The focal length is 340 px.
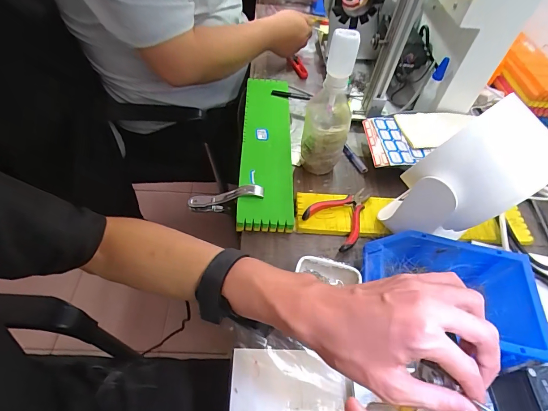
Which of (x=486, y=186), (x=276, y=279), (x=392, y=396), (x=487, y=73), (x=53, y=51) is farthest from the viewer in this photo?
(x=53, y=51)

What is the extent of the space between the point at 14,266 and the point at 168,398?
26.3cm

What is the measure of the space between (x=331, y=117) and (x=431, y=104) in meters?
0.210

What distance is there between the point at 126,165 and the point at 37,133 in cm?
20.9

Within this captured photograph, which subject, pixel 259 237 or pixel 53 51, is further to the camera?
pixel 53 51

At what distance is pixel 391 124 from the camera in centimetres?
57.9

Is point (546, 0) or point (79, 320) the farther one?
point (546, 0)

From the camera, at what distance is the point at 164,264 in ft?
1.020

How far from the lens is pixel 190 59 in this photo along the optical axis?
0.584m

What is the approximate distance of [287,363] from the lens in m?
0.374

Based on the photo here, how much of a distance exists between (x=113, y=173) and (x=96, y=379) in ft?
1.682

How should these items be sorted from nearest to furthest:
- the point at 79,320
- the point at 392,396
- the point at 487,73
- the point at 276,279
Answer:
the point at 392,396 → the point at 276,279 → the point at 79,320 → the point at 487,73

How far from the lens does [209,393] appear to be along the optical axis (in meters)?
0.446

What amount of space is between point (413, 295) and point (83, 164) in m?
0.830

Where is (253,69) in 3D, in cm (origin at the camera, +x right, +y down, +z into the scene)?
(-4.5, -30.4, 74.8)

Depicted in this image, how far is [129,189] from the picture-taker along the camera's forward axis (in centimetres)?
86.1

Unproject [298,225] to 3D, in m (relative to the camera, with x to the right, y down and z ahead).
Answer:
(0.034, 0.028, 0.474)

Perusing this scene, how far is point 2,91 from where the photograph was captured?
73.5cm

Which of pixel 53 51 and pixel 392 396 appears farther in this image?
pixel 53 51

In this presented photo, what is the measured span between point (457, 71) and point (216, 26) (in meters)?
0.471

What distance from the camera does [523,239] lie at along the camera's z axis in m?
0.494

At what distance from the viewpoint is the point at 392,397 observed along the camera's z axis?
226 millimetres

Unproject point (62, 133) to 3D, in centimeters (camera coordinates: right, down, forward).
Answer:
(-49.0, -16.6, 77.7)
